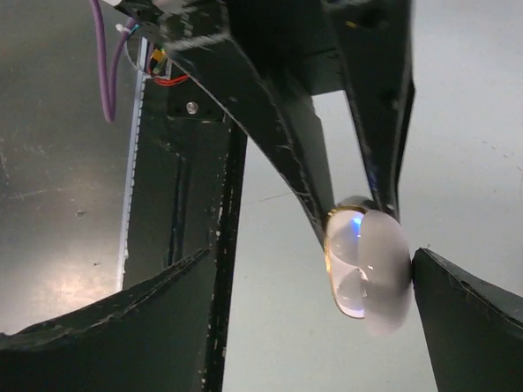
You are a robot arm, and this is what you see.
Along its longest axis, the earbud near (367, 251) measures 57 millimetres.
